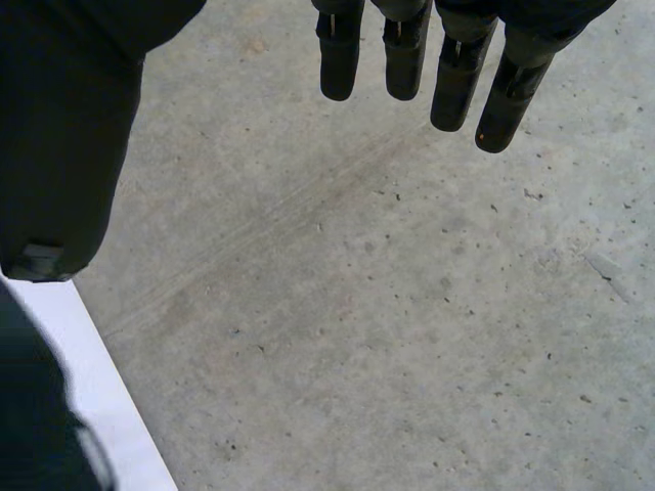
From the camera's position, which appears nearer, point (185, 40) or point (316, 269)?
point (316, 269)

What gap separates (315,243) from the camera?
1.753 ft

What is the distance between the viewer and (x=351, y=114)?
581 millimetres

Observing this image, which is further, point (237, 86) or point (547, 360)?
point (237, 86)

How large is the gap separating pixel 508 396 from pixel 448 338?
92 mm

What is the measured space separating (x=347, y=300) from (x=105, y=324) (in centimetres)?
32.1

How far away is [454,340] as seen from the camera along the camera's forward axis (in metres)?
0.486

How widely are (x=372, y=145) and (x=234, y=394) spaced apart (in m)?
0.374

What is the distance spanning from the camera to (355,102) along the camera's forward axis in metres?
0.585

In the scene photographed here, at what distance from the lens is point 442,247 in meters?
0.518

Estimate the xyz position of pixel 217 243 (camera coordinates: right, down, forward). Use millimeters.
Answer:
(-144, 2, 547)

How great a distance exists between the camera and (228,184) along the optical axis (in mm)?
569

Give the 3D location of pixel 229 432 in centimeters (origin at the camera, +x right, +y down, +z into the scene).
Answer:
(-11.3, 22.8, 48.2)

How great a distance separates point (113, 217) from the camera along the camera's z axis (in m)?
0.572

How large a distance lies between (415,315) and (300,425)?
19.0 centimetres

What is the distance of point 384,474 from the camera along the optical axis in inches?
17.92

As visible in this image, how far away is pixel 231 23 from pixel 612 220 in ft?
2.046

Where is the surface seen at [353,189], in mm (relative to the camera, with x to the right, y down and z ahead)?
(40, -71, 550)

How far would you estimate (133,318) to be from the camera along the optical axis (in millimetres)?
530

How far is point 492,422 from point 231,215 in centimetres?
41.4
